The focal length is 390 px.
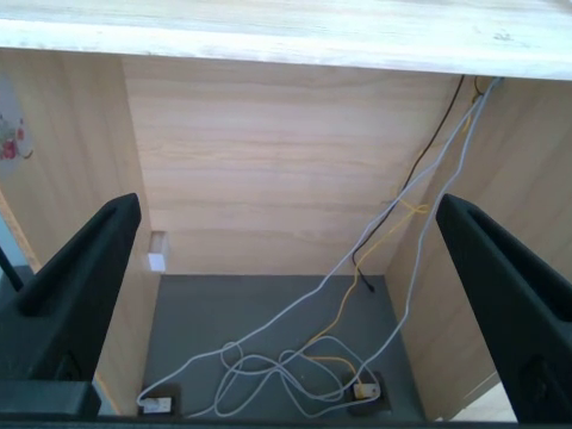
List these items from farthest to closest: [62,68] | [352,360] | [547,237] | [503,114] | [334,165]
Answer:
[352,360]
[334,165]
[503,114]
[547,237]
[62,68]

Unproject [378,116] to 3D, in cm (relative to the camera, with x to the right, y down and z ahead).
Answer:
(19.9, -21.2, 88.3)

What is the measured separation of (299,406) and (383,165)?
641 mm

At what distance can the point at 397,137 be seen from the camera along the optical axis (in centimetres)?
92.8

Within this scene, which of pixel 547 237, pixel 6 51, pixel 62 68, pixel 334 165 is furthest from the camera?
pixel 334 165

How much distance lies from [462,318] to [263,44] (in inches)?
32.89

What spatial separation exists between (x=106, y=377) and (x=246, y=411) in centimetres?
43.6

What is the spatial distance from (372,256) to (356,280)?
101mm

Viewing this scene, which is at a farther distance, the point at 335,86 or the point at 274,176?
the point at 274,176

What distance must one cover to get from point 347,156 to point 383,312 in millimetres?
523

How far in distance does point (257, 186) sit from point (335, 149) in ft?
0.68

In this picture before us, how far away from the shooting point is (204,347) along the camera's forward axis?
1.07 m

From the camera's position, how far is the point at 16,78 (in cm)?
37.4

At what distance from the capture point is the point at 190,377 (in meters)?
1.02

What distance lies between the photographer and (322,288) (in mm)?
1236

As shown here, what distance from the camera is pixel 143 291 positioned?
97.0 centimetres

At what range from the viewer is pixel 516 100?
2.506 feet

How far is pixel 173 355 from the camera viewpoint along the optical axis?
1047 mm

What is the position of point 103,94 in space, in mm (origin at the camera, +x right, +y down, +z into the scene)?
(-296, -193, 634)

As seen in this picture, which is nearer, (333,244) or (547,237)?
(547,237)

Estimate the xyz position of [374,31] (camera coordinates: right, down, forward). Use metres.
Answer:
(0.062, -0.128, 0.286)

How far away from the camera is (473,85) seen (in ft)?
2.75

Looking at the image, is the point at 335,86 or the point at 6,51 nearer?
the point at 6,51
